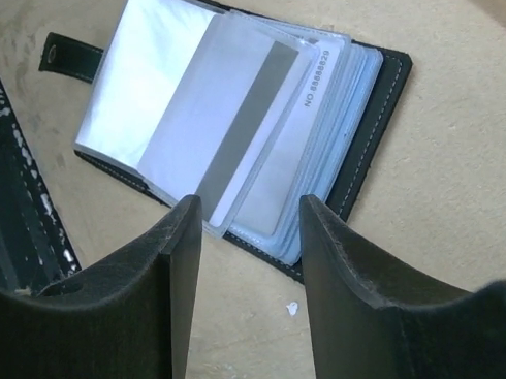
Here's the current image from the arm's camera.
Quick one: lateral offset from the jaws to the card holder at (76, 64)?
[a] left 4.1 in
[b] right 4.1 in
a

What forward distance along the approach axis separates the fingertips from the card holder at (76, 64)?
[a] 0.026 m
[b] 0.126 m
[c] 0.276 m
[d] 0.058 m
b

